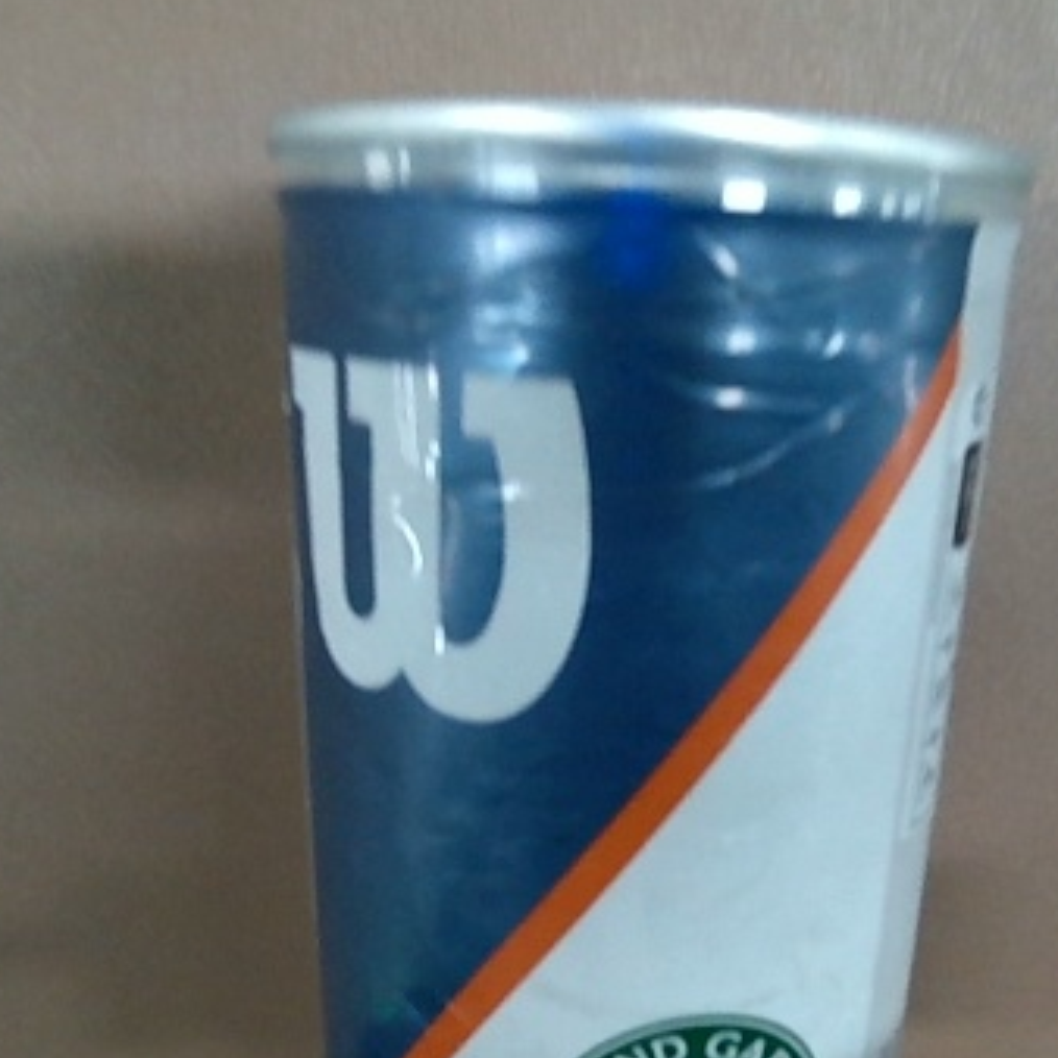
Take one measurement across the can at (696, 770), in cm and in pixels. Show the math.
Actual size ≈ 6.6 cm
Endpoints: (308, 770), (937, 770)
Size in the image = 937 - 308 = 629 px
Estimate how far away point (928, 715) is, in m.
0.123
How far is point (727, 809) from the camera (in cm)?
11.1
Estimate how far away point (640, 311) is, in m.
0.095
